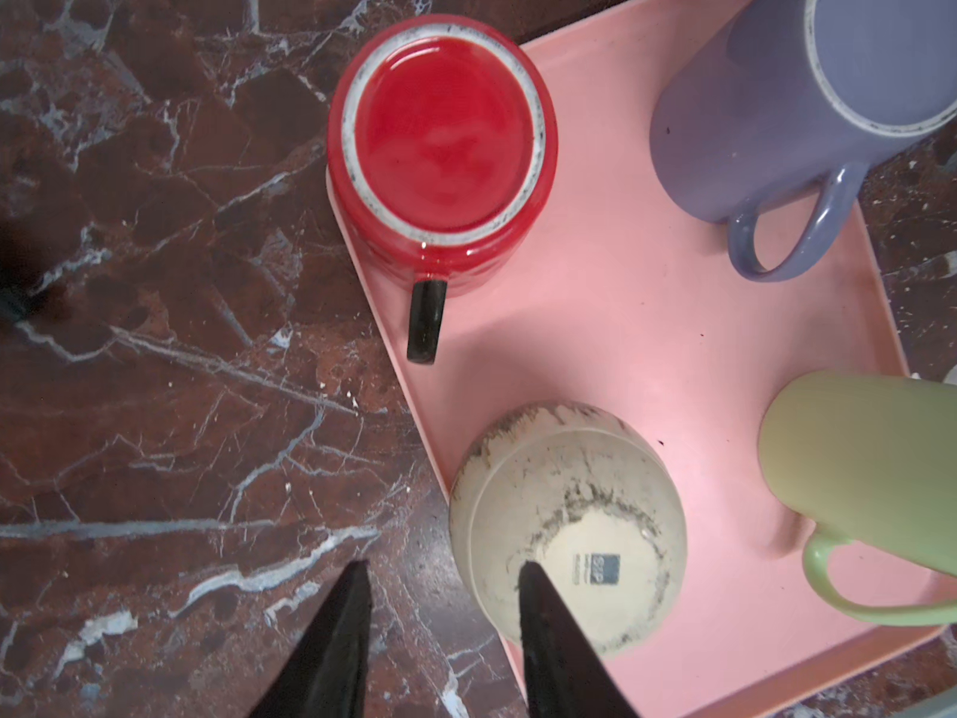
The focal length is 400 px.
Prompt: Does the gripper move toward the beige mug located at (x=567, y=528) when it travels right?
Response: yes

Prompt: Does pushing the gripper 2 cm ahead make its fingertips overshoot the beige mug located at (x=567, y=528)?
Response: no

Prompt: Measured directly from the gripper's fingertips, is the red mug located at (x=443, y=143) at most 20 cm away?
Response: yes

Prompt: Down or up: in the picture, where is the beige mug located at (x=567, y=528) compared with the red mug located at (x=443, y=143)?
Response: down

